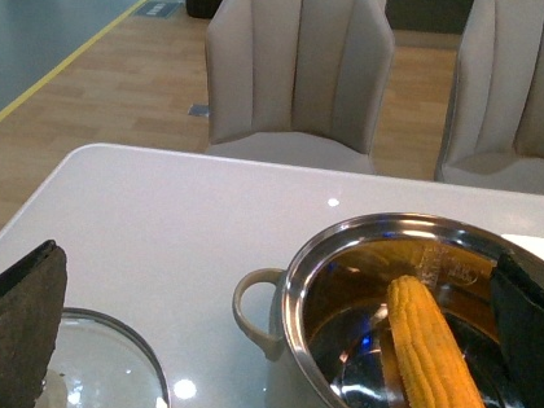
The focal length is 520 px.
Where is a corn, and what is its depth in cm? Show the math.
Position in the image: (438, 374)
Edge pixels: (402, 381), (464, 360)
Size in the image = sqrt((464 - 402)^2 + (381 - 360)^2) = 65 px
True size ≈ 4.9 cm
Distance from the camera = focal length * true size / size in the image = 520 * 4.9 / 65 = 39.2 cm
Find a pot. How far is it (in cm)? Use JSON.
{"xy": [288, 394], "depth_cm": 35.6}
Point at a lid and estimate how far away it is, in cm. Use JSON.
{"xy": [108, 399], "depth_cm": 46.2}
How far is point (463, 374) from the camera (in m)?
0.373
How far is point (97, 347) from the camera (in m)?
0.508
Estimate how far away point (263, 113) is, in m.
1.491
